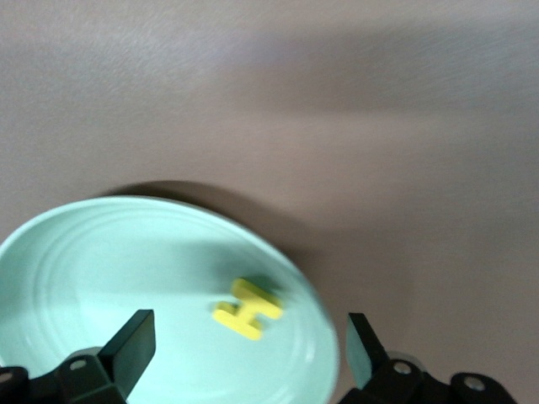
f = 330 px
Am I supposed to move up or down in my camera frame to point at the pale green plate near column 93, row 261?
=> Up
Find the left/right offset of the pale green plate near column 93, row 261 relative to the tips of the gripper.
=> 3.7in left
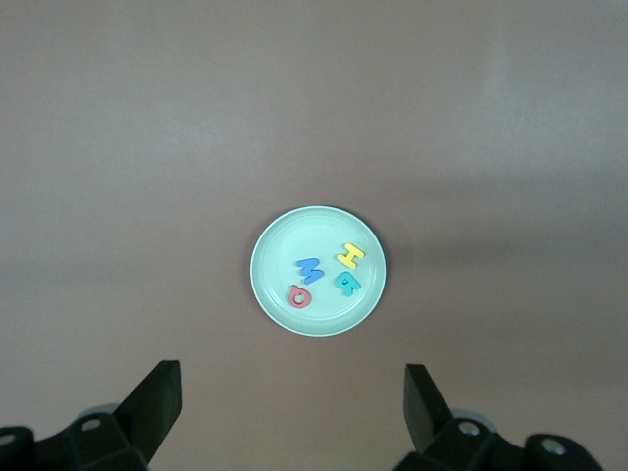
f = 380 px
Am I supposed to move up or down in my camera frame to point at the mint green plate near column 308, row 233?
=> Up
